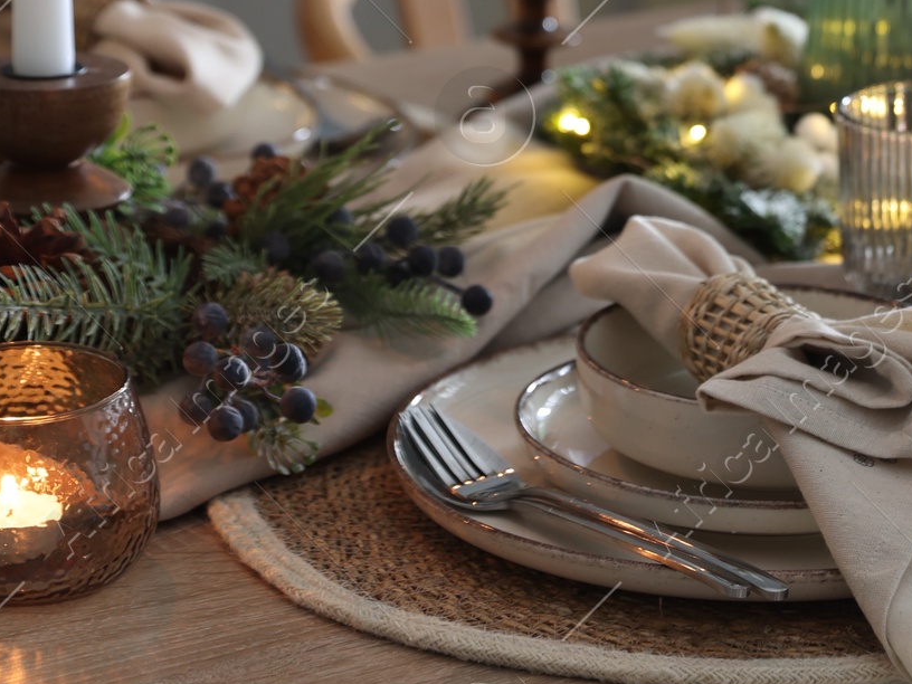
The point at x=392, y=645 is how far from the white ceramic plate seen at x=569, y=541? 0.08 m
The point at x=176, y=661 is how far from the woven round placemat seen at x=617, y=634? 0.16 m
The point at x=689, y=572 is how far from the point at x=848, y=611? 0.06 m
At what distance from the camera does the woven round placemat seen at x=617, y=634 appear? 1.39 m
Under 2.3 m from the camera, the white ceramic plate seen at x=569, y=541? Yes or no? yes
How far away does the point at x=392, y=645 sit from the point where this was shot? 1.39 m
